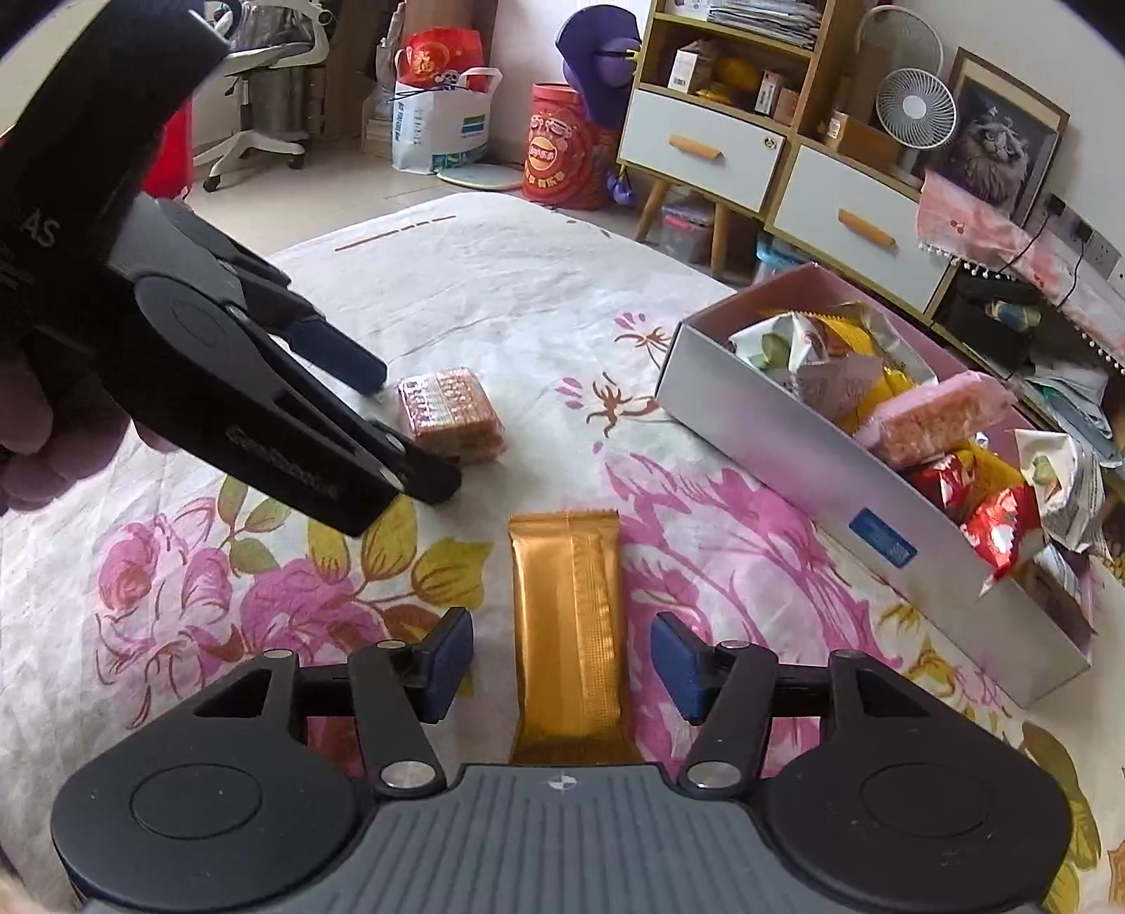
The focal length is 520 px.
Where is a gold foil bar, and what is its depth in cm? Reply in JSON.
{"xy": [571, 677], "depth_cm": 14.8}
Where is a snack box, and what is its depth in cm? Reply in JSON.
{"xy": [857, 499], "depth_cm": 19.2}
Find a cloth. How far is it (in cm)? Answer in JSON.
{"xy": [162, 572], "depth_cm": 15.4}
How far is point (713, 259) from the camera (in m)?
1.10
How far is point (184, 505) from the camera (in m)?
0.18
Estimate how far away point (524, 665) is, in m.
0.15
